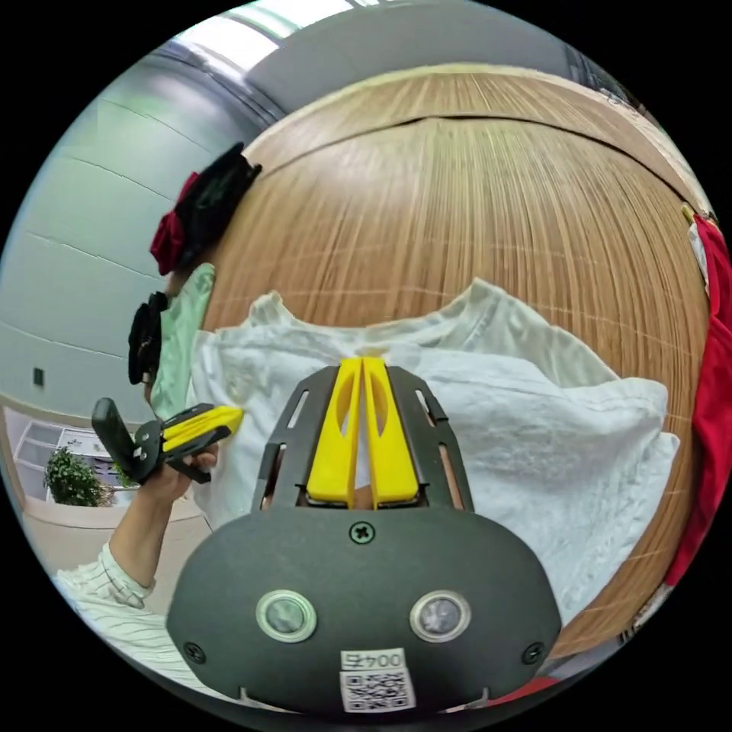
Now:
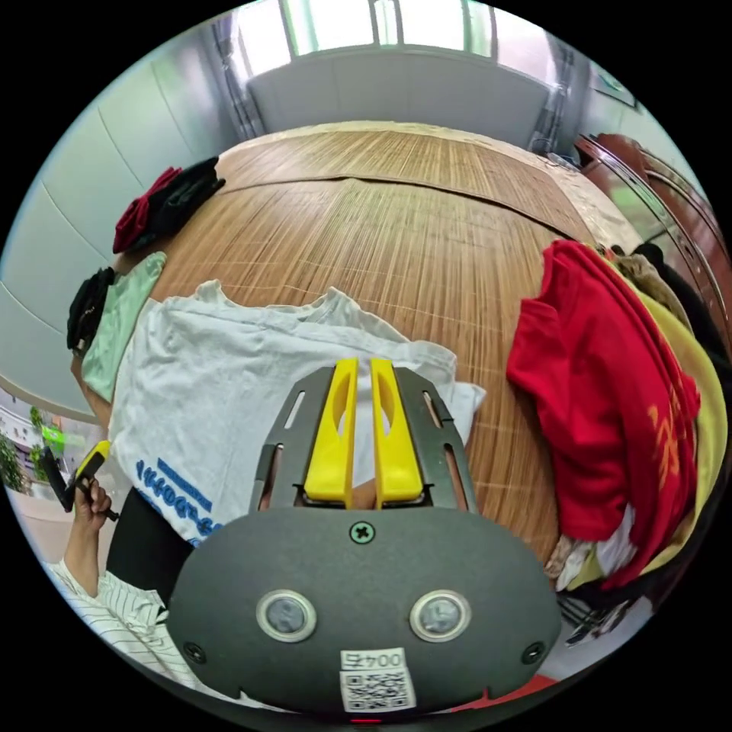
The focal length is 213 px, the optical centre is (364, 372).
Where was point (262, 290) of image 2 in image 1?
[359, 296]
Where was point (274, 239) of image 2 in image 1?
[353, 211]
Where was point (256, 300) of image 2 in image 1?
[352, 314]
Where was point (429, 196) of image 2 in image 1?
[546, 135]
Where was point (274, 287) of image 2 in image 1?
[382, 290]
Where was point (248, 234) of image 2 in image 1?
[311, 214]
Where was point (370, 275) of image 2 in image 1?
[542, 259]
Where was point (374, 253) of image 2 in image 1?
[529, 218]
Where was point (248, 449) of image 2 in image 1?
hidden
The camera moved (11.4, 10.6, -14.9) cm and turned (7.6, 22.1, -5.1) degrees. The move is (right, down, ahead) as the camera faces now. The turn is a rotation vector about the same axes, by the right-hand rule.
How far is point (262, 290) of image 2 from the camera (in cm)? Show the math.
In image 1: (359, 296)
Lens distortion: too large to triangulate
Depth by eye: about 40.3 cm
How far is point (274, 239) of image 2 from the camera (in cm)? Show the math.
In image 1: (353, 211)
Lens distortion: too large to triangulate
Depth by eye: about 45.6 cm
